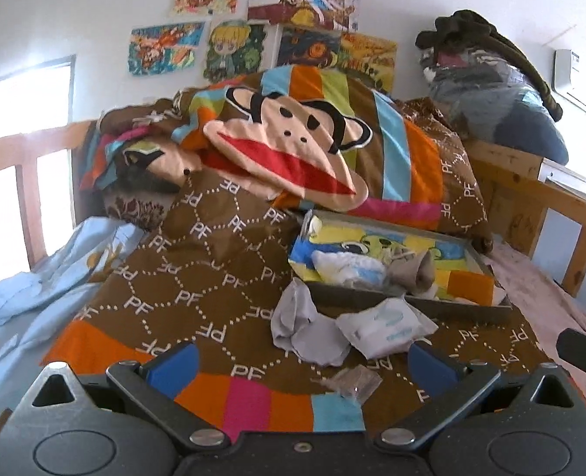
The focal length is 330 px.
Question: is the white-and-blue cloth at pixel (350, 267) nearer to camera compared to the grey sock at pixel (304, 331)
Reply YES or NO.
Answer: NO

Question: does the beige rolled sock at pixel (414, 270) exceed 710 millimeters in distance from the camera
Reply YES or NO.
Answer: NO

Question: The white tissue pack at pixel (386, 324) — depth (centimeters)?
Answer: Roughly 36.4 centimeters from the viewpoint.

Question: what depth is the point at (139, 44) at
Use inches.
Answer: That's 48.0 inches.

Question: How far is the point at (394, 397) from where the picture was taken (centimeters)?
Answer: Maybe 29.4 centimeters.

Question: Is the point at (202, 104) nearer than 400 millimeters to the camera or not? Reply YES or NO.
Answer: NO

